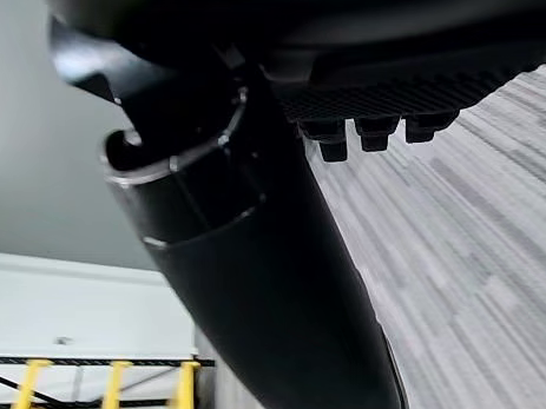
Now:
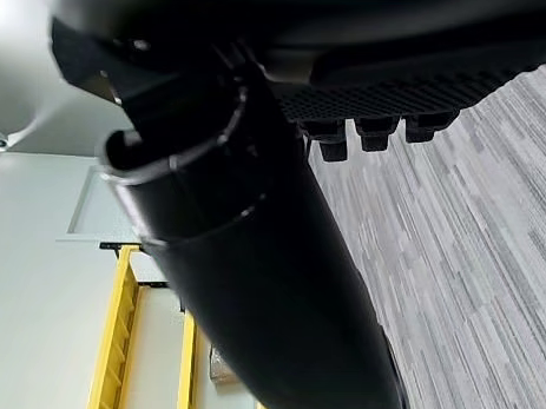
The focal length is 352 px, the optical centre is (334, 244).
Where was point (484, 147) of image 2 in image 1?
hidden
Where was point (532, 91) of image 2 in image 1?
[384, 244]
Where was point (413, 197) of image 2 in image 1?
hidden
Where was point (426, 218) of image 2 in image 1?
hidden
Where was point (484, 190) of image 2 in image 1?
hidden
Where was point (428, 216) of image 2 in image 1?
hidden
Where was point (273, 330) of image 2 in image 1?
on the gripper
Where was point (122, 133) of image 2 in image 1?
on the gripper
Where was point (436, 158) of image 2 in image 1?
hidden
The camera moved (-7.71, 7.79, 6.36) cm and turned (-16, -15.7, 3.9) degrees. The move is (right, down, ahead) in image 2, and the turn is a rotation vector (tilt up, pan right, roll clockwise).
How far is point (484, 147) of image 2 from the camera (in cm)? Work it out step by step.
In image 1: hidden, so can't triangulate
Estimated depth ≈ 104.6 cm
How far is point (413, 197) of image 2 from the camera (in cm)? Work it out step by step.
In image 1: hidden, so can't triangulate
Estimated depth ≈ 145.5 cm
